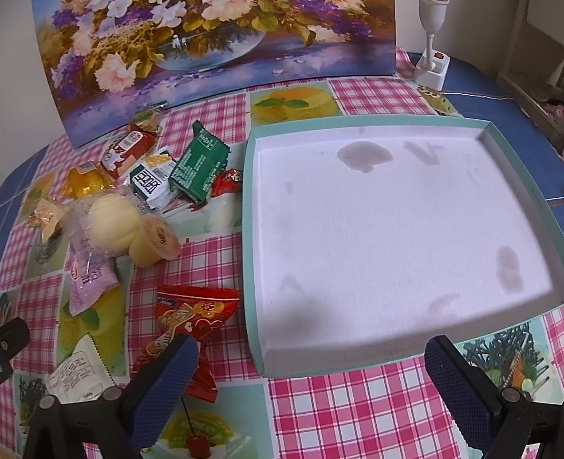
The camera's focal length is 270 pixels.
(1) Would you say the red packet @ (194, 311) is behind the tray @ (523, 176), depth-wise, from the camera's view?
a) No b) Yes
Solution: a)
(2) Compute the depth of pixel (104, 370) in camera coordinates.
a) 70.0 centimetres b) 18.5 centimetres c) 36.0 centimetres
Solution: b)
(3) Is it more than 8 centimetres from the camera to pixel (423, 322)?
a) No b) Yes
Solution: b)
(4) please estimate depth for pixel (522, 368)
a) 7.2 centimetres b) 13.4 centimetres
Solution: b)
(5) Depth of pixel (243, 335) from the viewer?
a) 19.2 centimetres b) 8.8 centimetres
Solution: a)
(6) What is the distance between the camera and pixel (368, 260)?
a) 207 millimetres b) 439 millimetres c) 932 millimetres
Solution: a)
